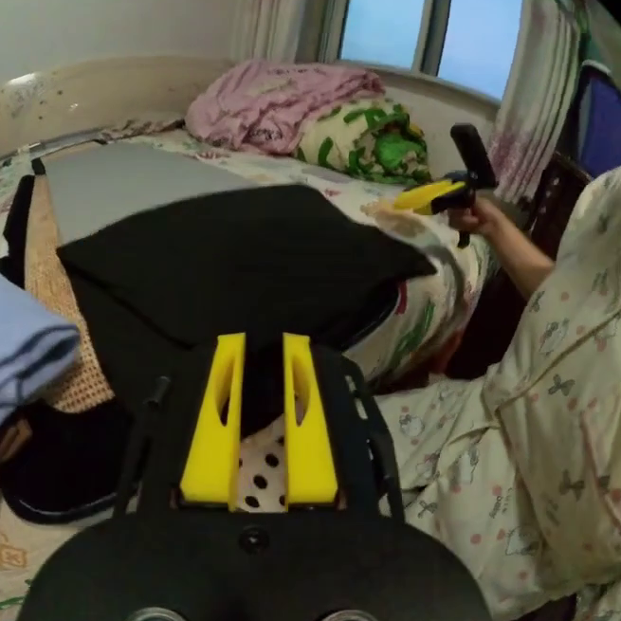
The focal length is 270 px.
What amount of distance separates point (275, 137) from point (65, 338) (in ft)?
3.778

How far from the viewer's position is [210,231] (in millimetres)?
380

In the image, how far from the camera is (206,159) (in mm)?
825

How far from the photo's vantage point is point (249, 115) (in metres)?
0.991

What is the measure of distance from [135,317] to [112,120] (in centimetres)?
237.0

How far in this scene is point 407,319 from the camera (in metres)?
0.468

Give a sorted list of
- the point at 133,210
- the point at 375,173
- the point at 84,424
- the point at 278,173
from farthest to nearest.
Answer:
the point at 375,173 > the point at 278,173 > the point at 133,210 > the point at 84,424

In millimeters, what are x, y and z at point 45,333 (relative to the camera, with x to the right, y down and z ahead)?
(-175, 12, 118)

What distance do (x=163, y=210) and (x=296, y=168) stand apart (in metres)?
0.631

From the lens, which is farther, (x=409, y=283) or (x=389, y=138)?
(x=389, y=138)

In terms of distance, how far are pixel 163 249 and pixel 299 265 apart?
0.190 metres

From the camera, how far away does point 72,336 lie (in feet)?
0.460

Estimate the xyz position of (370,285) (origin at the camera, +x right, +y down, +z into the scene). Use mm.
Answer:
(80, -33, 353)

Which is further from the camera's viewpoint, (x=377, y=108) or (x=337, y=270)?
(x=377, y=108)

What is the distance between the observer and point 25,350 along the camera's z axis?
99 millimetres

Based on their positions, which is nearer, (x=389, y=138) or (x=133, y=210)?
(x=133, y=210)

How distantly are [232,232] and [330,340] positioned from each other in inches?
9.23

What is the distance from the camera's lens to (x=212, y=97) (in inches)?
44.80

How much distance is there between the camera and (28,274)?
0.789ft

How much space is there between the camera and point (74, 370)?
0.563 ft

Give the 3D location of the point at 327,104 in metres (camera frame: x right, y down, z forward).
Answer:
(0.119, -0.946, 1.036)

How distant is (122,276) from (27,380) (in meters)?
0.202

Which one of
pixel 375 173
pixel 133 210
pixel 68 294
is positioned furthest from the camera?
pixel 375 173
